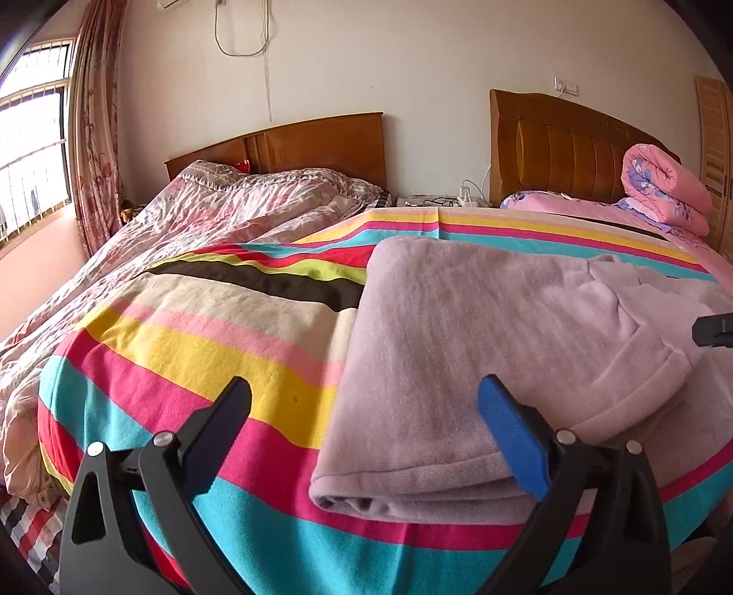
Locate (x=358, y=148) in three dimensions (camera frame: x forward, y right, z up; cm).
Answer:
(134.6, -3.6, 81.2)

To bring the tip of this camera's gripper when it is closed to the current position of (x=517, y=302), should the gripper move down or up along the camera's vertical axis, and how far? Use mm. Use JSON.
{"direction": "up", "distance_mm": 34}

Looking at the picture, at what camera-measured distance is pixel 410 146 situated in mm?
1352

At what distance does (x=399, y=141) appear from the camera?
1341mm

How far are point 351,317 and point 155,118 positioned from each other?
221.7cm

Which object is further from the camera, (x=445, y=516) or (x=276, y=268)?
(x=276, y=268)

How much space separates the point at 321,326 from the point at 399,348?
104 millimetres

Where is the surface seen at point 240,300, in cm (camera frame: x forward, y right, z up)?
(24.0, -11.4, 0.1)

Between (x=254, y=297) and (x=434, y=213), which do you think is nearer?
(x=254, y=297)

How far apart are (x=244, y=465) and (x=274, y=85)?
1.753 meters

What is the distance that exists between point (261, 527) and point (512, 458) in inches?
4.57

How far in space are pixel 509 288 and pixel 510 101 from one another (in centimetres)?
150.6

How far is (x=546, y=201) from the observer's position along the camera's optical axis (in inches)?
38.88

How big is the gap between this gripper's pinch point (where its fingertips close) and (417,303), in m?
0.054

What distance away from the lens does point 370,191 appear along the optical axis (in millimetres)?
1311

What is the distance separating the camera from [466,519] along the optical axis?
0.296 ft

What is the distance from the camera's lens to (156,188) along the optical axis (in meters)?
1.553

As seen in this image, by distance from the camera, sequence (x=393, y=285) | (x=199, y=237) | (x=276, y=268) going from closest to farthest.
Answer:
(x=393, y=285) < (x=276, y=268) < (x=199, y=237)

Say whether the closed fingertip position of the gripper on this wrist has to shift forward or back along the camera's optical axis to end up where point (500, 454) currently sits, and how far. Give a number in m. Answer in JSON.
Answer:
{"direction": "back", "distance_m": 0.046}

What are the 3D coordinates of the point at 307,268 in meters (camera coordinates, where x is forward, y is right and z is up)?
(0.311, -0.065, 0.036)

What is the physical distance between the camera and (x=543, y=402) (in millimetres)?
101

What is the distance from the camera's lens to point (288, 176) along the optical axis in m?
1.269

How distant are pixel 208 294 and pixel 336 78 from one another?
1.507 m

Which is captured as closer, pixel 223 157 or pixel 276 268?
pixel 276 268

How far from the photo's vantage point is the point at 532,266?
188 mm

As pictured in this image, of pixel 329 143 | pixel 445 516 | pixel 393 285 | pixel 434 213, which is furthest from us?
pixel 329 143

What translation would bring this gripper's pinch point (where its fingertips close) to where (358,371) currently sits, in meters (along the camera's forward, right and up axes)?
(0.004, -0.003, 0.000)
